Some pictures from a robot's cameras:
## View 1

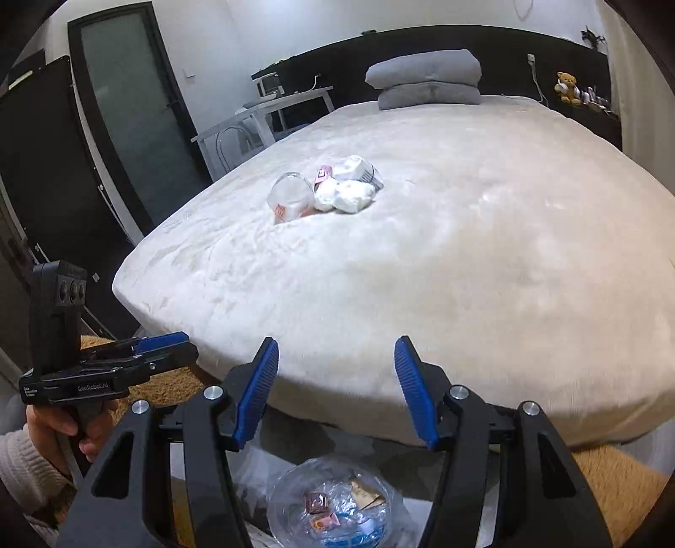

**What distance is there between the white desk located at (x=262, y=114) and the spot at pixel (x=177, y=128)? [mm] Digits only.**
698

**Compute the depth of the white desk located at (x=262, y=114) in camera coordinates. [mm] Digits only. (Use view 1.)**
1107

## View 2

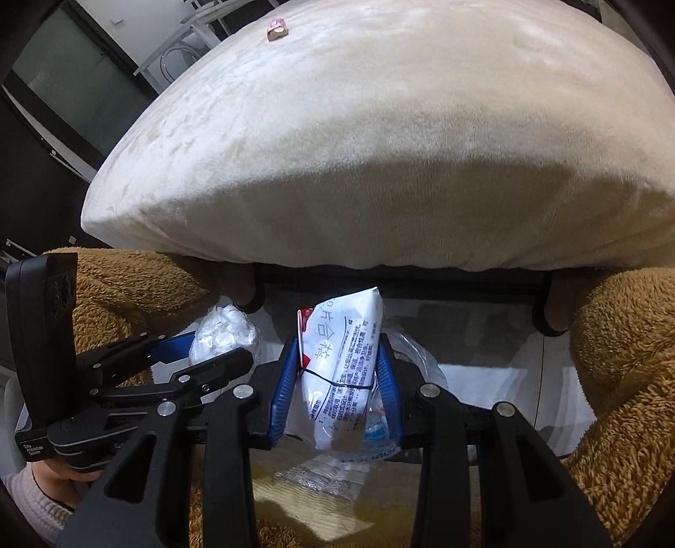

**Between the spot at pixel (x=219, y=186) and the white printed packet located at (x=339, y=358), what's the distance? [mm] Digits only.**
178

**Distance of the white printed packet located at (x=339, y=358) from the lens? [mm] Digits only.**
103

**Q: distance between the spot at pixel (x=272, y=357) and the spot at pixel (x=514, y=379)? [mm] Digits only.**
566

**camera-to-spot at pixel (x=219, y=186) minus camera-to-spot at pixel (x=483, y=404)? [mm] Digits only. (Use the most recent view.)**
-217

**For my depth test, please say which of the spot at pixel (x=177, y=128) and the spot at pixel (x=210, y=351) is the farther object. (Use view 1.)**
spot at pixel (x=177, y=128)

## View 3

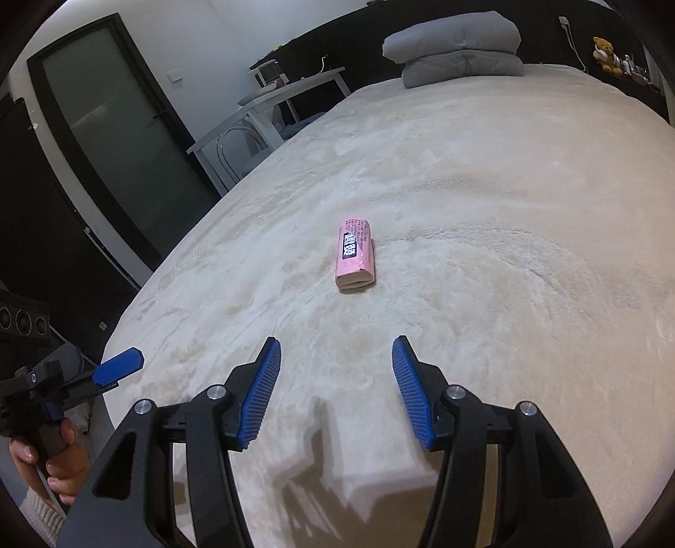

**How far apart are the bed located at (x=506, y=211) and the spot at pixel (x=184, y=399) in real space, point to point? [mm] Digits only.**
362

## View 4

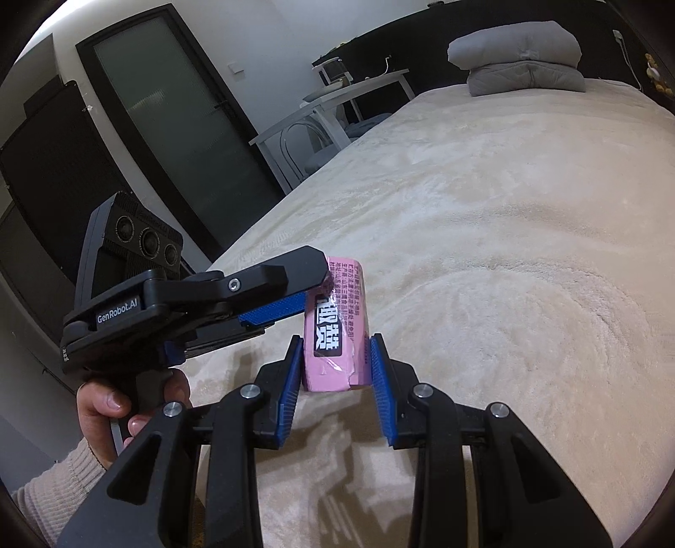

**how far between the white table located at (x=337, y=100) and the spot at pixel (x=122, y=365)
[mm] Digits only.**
1150

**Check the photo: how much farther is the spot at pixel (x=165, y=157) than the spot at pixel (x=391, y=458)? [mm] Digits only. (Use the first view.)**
755

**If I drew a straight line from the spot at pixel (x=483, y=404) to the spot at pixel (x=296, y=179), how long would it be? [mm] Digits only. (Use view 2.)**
516

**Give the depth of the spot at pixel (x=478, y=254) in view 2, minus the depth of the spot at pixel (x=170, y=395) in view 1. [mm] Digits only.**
-138

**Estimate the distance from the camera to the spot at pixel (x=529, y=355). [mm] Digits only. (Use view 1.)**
157

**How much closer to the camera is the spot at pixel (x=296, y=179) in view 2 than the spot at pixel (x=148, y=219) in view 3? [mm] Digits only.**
915

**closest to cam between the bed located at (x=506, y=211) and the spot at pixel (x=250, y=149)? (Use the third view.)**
bed located at (x=506, y=211)

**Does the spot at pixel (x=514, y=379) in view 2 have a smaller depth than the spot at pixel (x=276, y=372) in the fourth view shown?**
nope

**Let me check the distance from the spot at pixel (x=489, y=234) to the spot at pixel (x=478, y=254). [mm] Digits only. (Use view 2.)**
39

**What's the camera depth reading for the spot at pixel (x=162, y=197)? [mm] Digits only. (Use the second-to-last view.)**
1141

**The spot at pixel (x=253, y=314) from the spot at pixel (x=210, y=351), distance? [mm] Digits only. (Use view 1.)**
89

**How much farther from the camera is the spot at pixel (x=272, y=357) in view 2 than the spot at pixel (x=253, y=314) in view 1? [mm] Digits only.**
336

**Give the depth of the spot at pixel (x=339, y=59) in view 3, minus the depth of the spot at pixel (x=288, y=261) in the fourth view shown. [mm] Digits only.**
1148

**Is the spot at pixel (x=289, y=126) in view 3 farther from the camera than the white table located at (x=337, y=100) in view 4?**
yep

